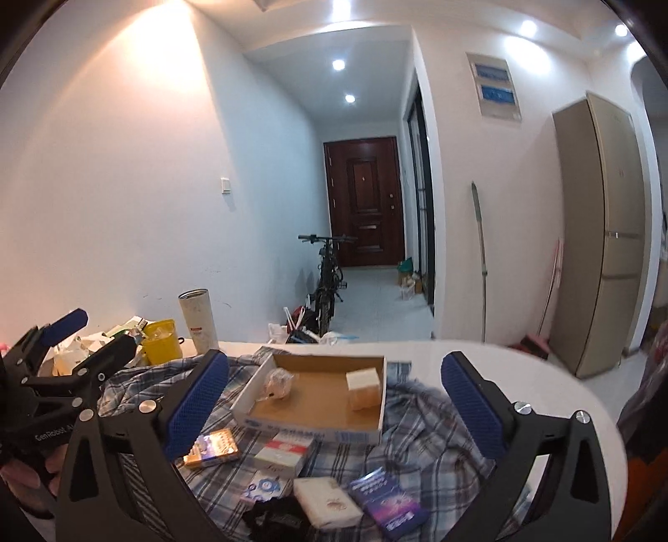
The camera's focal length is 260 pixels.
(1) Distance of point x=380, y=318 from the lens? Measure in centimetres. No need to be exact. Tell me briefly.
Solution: The depth of point x=380, y=318 is 245 cm.
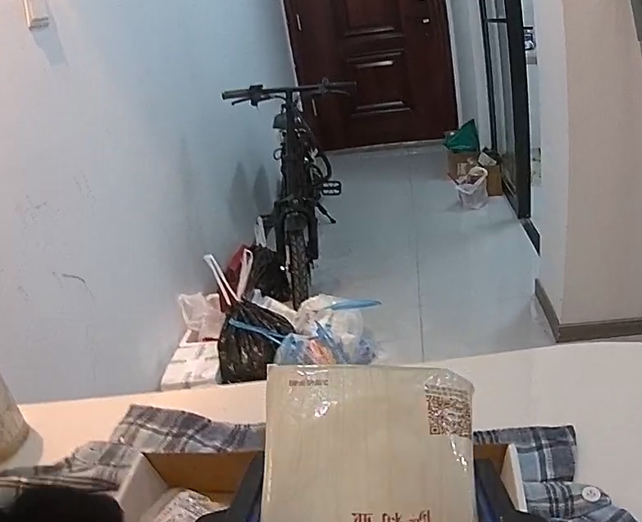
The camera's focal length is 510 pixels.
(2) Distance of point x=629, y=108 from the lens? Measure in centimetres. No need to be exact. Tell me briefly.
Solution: The depth of point x=629, y=108 is 113 cm.
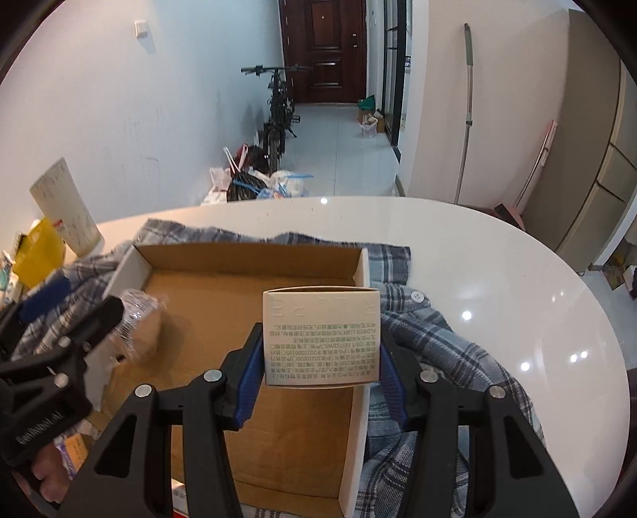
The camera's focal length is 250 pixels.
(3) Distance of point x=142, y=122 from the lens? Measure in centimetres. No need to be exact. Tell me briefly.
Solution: The depth of point x=142, y=122 is 73 cm.
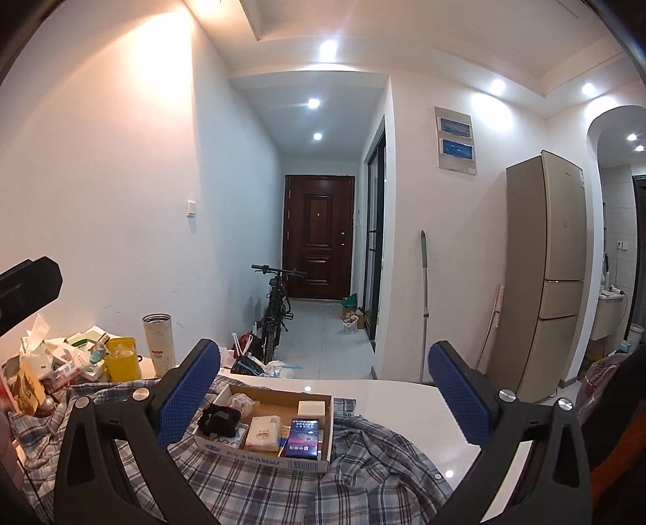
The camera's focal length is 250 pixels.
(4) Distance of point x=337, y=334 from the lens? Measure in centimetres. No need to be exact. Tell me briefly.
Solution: The depth of point x=337, y=334 is 285 cm.
